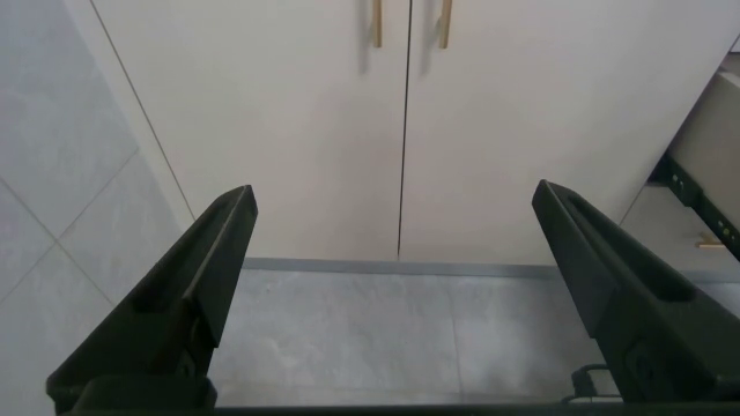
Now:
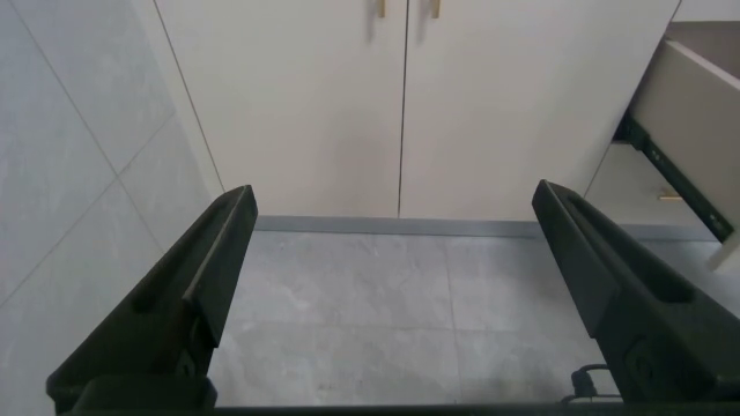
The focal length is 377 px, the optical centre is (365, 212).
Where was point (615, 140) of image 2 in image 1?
[651, 181]
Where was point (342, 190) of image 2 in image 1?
[334, 233]
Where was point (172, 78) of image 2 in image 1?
[132, 113]
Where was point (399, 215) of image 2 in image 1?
[399, 258]
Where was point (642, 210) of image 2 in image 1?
[675, 256]
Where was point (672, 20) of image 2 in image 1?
[731, 50]
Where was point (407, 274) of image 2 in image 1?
[408, 323]
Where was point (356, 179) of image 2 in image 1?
[350, 222]
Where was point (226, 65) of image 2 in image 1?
[193, 99]
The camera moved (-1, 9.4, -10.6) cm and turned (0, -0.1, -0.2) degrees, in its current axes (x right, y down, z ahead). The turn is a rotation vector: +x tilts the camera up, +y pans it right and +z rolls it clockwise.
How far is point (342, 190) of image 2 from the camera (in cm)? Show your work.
Match in image 1: (334, 233)
Lens distortion: small
With the camera's turn undone = (334, 233) rotated by (0, 0.1, 0.2) degrees = (335, 233)
Shift in y = 233 − 190 = 43 px
Pixels from centre = 233 − 212 = 21 px
Depth = (focal length × move down − pixels from centre × move ahead) ÷ shift = (377 × 9.4 − 21 × (-10.6)) ÷ 43 = (3543.8 − (-222.6)) ÷ 43 = 3766.4 ÷ 43 = 87.6 cm
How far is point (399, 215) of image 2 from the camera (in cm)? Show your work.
Match in image 1: (399, 258)
Lens distortion: small
With the camera's turn undone = (399, 258) rotated by (0, 0.1, 0.2) degrees = (400, 258)
Shift in y = 258 − 215 = 43 px
Pixels from centre = 258 − 212 = 46 px
Depth = (focal length × move down − pixels from centre × move ahead) ÷ shift = (377 × 9.4 − 46 × (-10.6)) ÷ 43 = (3543.8 − (-487.6)) ÷ 43 = 4031.4 ÷ 43 = 93.8 cm
